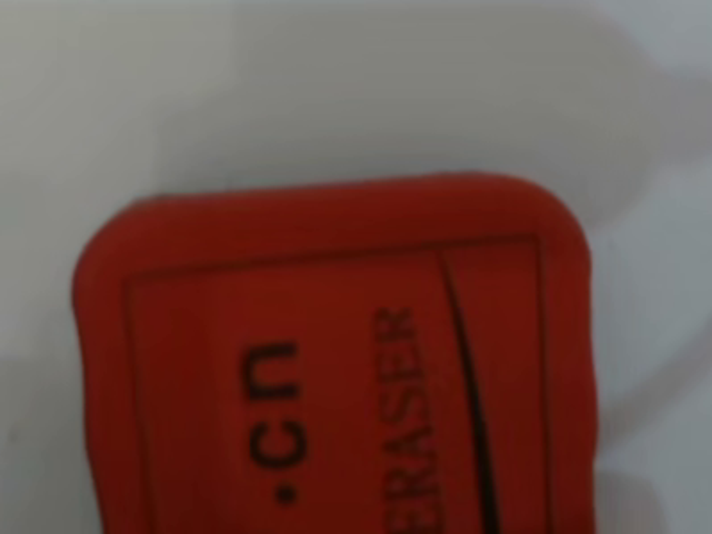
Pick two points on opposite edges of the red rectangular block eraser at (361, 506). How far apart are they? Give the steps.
Physical span ≈ 5.5 cm
Opposite edges: (102, 519), (592, 495)
Span in pixels = sqrt((592 - 102)^2 + (519 - 495)^2) = 491 px
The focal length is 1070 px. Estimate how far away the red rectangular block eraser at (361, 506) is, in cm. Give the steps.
Distance = focal length * physical span / span in pixels = 1070 * 5.5 / 491 = 12.0 cm
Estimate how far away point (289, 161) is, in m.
0.132
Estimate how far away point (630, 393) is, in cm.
13.9
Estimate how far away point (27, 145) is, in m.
0.131
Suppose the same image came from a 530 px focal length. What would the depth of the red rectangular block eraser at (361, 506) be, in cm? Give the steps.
Distance = focal length * physical span / span in pixels = 530 * 5.5 / 491 = 5.9 cm
